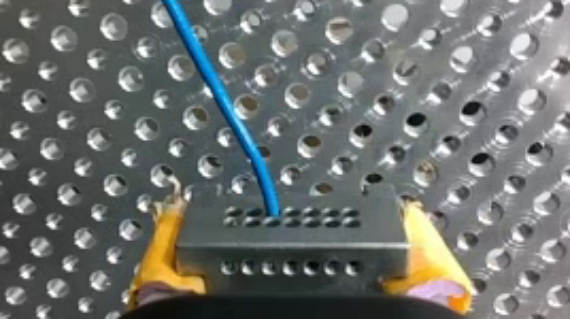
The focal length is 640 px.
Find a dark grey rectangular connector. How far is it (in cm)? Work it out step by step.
Pixel: (324, 249)
Edges: (179, 241), (407, 241)
Size in the image = 407 − 179 = 228 px
True size ≈ 4.0 cm
Depth = focal length × true size / size in the image = 640 × 4.0 / 228 = 11.2 cm
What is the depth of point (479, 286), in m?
0.253
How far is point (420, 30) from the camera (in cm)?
22.4
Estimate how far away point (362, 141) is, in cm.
24.1
